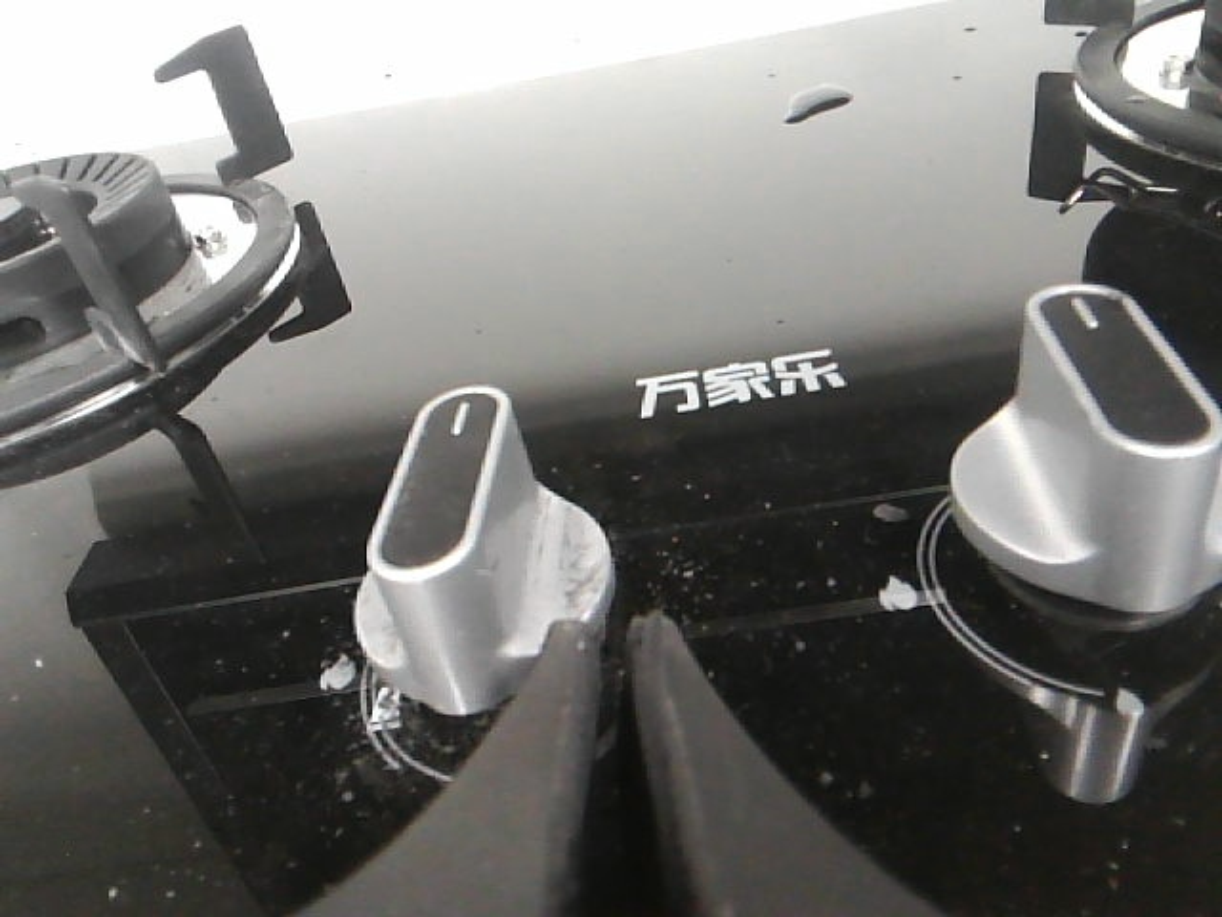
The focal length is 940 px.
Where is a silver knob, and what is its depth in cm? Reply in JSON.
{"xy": [482, 558], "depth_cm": 13.5}
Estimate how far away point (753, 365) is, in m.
0.226
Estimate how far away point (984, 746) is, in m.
0.137
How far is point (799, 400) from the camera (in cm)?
21.1
